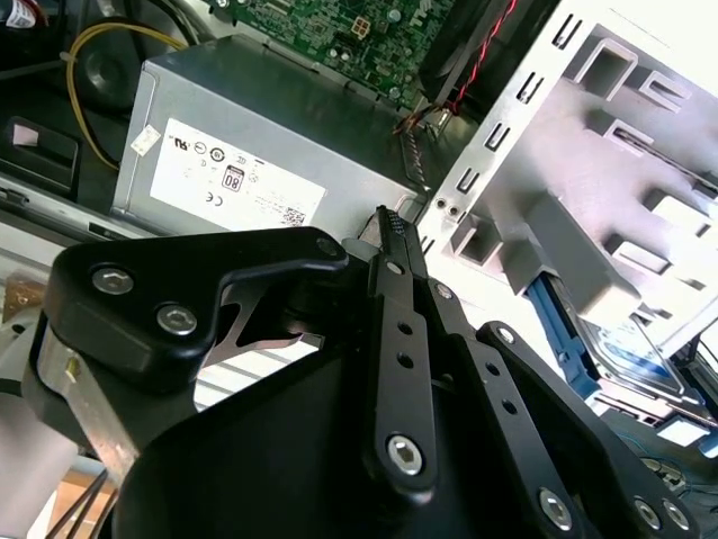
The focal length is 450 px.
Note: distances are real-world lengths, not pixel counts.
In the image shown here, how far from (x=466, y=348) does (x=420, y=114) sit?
183 mm

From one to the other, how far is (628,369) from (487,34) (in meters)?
0.240

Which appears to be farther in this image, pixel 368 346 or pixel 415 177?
pixel 415 177

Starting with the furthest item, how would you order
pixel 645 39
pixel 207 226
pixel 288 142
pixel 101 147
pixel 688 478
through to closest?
pixel 688 478 > pixel 645 39 > pixel 101 147 > pixel 207 226 > pixel 288 142

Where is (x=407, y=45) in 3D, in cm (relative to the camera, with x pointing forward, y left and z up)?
(30.4, -3.4, 15.4)

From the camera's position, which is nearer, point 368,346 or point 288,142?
point 368,346

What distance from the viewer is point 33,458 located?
0.383 metres

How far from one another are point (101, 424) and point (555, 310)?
327 millimetres

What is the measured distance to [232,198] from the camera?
0.717ft

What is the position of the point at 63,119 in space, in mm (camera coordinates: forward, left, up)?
(296, 199, 101)

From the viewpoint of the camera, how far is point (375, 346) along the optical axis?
0.085 m

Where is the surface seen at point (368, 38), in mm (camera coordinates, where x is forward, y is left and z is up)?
(302, -7, 158)

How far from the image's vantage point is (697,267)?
40.9 cm

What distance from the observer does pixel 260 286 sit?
0.097 m

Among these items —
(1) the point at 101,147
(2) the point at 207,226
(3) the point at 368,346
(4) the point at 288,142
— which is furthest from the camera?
(1) the point at 101,147

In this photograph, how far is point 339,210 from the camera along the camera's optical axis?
0.219 meters

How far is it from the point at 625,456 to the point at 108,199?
25.2cm

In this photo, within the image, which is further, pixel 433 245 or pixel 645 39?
pixel 645 39

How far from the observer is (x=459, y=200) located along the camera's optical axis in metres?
0.200

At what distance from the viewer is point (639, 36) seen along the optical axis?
0.307m

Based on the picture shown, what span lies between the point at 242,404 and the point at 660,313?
19.21 inches

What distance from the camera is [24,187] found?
0.687 feet
